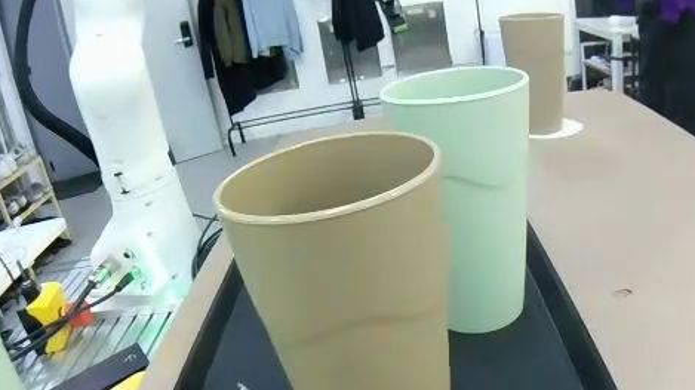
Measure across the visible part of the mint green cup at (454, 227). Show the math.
Actual size ≈ 17.0 cm
Edge pixels: (454, 68), (454, 331)
Size in pixels = 331 - 68 = 263 px
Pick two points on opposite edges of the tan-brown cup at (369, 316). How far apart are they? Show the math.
Actual size ≈ 6.9 cm
Edge pixels: (266, 326), (446, 310)
Size in pixels = √((446 - 266)² + (326 - 310)²) = 181 px
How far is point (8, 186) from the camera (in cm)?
270.4
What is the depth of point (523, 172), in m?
0.300
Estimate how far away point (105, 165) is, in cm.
66.6
